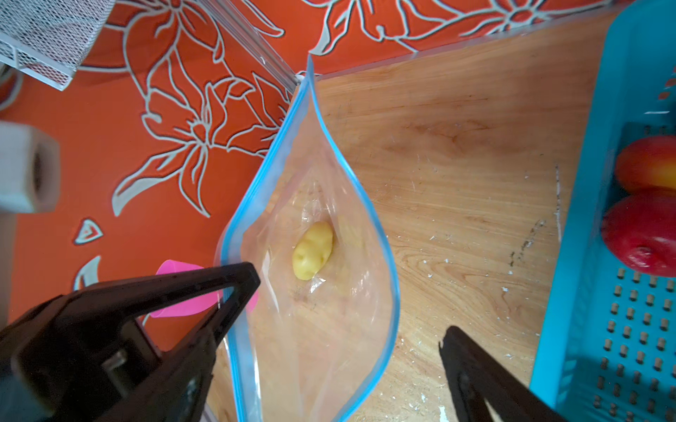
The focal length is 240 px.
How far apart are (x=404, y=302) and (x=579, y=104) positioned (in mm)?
304

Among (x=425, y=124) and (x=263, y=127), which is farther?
(x=263, y=127)

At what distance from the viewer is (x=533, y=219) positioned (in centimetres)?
26.6

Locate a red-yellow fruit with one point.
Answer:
[648,164]

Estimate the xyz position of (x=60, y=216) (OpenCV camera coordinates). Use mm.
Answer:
(-442, 20, 388)

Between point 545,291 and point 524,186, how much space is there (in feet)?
0.36

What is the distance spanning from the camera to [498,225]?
11.21 inches

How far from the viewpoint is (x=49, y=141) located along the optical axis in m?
0.37

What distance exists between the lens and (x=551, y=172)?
0.27 m

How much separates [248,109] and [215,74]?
0.10 meters

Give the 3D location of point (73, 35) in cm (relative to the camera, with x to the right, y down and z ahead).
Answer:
(-34.6, -21.2, 31.8)

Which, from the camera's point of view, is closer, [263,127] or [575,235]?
[575,235]

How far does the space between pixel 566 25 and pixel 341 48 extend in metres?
0.37

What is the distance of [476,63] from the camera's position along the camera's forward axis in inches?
14.27

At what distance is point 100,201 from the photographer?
1.383 ft

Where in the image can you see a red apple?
(643, 234)

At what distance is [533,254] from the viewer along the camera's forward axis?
258 mm

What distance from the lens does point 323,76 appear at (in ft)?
2.00

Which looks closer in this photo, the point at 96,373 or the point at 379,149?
the point at 96,373
